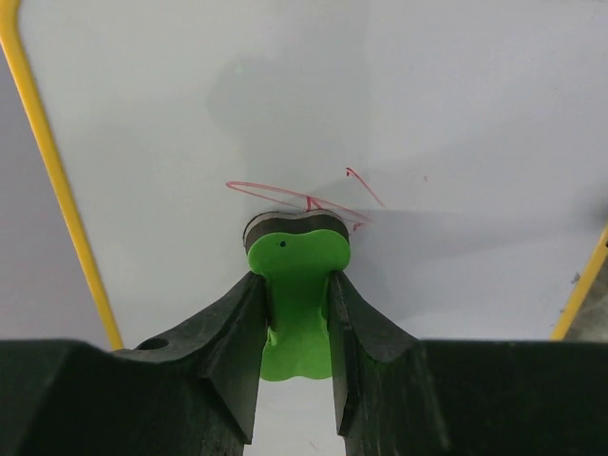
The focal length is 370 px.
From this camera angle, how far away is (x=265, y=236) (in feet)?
0.403

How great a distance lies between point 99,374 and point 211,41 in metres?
0.109

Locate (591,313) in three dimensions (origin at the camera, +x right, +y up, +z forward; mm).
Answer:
(133, -41, 175)

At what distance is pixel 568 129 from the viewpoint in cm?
12.3

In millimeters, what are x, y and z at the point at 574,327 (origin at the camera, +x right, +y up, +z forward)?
(131, -50, 183)

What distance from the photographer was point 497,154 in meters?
0.130

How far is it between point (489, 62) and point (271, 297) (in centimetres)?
10.5

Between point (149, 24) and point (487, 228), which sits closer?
point (149, 24)

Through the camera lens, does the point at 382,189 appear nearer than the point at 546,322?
Yes

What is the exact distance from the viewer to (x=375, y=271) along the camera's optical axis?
0.539 feet

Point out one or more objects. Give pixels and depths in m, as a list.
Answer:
- small green bow-shaped eraser (297,252): 0.127 m

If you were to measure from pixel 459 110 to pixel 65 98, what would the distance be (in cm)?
13.3

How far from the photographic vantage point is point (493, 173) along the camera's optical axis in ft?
0.439

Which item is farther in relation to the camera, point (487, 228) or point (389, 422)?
point (487, 228)

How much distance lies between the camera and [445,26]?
0.109m

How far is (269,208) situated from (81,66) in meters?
0.078

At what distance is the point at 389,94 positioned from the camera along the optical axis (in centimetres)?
12.2

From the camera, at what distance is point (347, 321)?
89 millimetres
